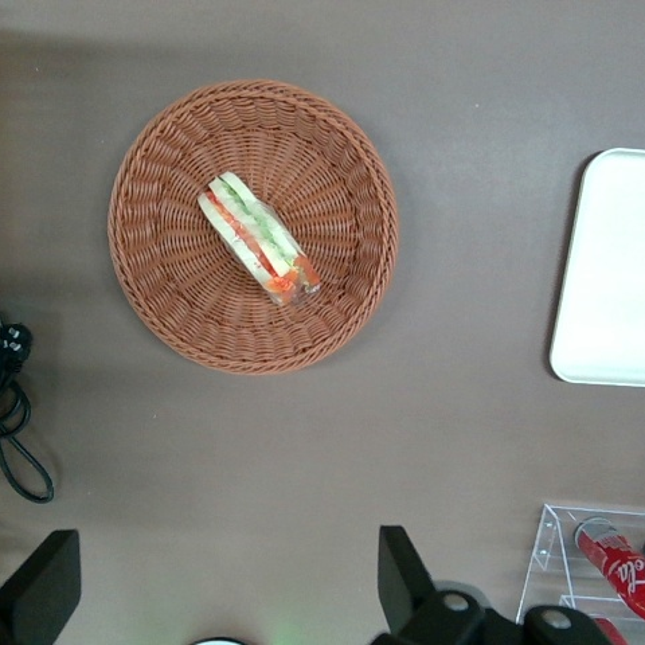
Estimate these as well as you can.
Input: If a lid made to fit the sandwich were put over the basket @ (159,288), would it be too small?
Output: yes
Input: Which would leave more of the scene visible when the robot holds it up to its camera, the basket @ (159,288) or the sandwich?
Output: the sandwich
